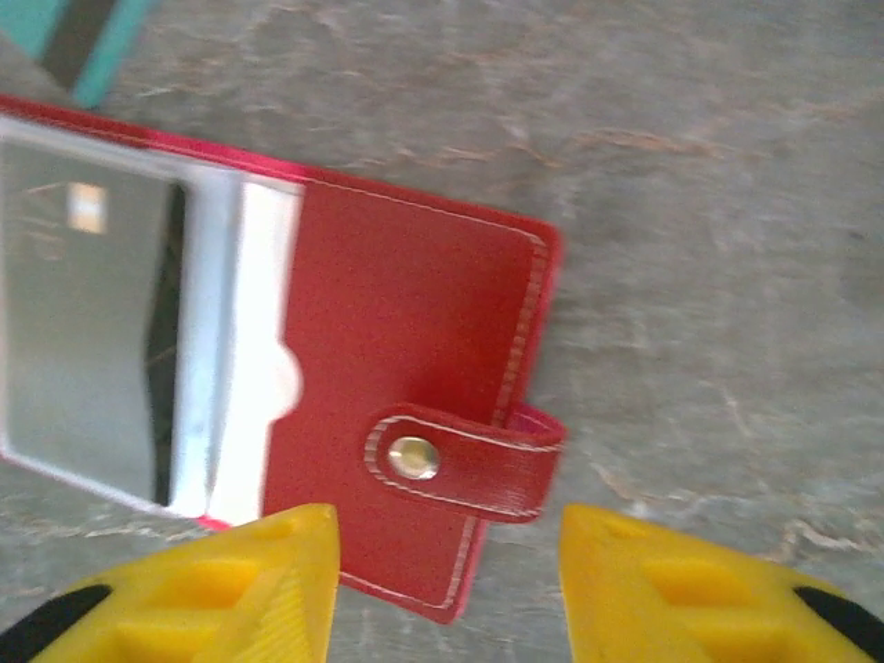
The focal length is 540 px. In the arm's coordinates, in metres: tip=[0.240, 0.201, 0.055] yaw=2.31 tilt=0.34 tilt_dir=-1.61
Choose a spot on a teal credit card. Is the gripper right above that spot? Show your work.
Teal credit card: pixel (80, 40)
Where the gripper would land: (472, 477)
Offset right in the picture ≈ -0.100 m
Offset up in the picture ≈ 0.095 m
Picture right, in the arm's axes = (cos(yaw), sin(yaw)) = (cos(2.31), sin(2.31)) = (-0.674, 0.739)
Picture up, in the arm's axes = (-sin(yaw), cos(yaw)) = (-0.739, -0.674)
Move = offset right × picture right + offset up × picture up = -0.100 × (-0.674, 0.739) + 0.095 × (-0.739, -0.674) = (-0.003, -0.138) m
Target = tip + move = (0.240, 0.201) + (-0.003, -0.138) = (0.237, 0.063) m
Distance to move = √((-0.003)² + (-0.138)²) = 0.138 m
Lined up (within 0.02 m)? 0.138 ≥ 0.02, so no
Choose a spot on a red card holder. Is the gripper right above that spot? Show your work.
Red card holder: pixel (421, 290)
Where the gripper would land: (472, 477)
Offset right in the picture ≈ -0.014 m
Offset up in the picture ≈ 0.038 m
Picture right, in the arm's axes = (cos(yaw), sin(yaw)) = (cos(2.31), sin(2.31)) = (-0.674, 0.739)
Picture up, in the arm's axes = (-sin(yaw), cos(yaw)) = (-0.739, -0.674)
Move = offset right × picture right + offset up × picture up = -0.014 × (-0.674, 0.739) + 0.038 × (-0.739, -0.674) = (-0.019, -0.036) m
Target = tip + move = (0.240, 0.201) + (-0.019, -0.036) = (0.221, 0.165) m
Distance to move = √((-0.019)² + (-0.036)²) = 0.041 m
Lined up (within 0.02 m)? 0.041 ≥ 0.02, so no
